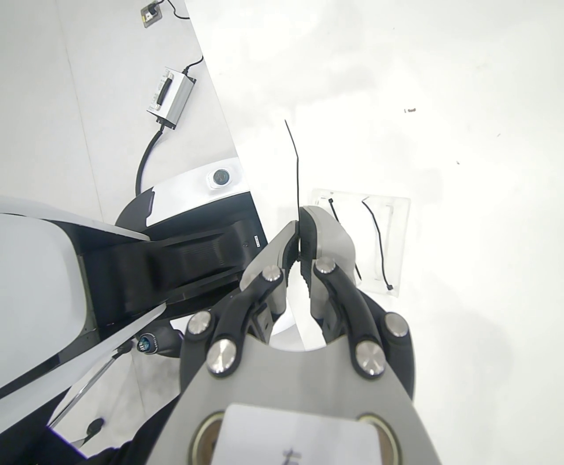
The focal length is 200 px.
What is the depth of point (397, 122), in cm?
22.4
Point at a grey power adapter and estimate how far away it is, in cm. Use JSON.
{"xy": [175, 87], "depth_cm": 99.8}
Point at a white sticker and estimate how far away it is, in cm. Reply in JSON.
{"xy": [253, 435], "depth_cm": 4.3}
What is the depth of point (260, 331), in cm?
7.7
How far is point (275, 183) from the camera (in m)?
0.247
